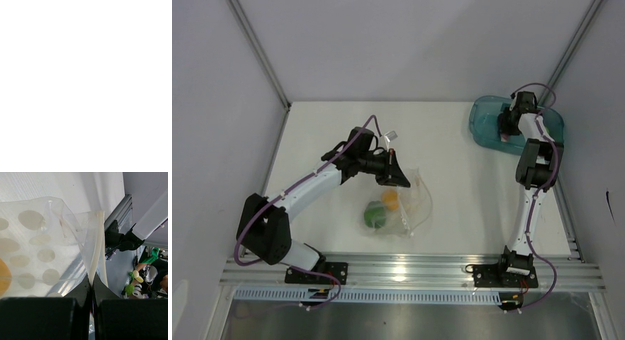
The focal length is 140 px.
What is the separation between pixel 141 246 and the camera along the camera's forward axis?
1.079 metres

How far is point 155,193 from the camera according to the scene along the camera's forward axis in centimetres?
61.4

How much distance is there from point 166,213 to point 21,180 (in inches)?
13.89

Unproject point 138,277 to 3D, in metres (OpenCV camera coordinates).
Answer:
(0.403, 0.160, 0.984)

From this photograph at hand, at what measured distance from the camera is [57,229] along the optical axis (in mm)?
350

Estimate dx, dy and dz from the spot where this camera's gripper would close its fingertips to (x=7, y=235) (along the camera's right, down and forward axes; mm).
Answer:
(-153, -58, 118)

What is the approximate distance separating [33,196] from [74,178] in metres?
0.135

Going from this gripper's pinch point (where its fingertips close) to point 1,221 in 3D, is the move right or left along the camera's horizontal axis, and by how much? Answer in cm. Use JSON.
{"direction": "left", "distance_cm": 15.3}

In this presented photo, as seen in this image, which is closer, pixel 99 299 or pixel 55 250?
pixel 99 299

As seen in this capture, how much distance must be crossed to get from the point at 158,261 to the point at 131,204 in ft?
3.018

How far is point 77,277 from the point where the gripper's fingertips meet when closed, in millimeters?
302

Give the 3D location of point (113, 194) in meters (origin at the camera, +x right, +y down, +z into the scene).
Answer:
(0.120, -0.245, 0.540)

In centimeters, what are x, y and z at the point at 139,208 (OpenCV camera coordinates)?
(29.4, -25.3, 71.0)

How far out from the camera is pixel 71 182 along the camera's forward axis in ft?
1.135

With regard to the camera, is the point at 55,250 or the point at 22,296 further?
the point at 55,250

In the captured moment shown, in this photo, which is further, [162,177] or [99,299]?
[162,177]

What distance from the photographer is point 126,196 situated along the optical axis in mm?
671

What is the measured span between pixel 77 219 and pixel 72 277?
0.177m

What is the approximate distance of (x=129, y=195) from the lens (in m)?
0.676

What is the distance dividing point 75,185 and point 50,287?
0.280 m

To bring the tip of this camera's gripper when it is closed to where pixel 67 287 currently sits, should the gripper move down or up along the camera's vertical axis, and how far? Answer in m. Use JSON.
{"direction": "down", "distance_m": 0.076}

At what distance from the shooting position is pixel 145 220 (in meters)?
0.395

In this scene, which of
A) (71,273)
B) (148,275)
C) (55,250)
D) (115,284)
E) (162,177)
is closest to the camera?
(55,250)

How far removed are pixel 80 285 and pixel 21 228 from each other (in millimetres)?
233

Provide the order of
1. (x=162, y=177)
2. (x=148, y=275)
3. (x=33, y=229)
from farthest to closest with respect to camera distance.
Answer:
(x=148, y=275), (x=162, y=177), (x=33, y=229)

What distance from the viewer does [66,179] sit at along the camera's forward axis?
1.087ft

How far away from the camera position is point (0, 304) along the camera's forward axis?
35 mm
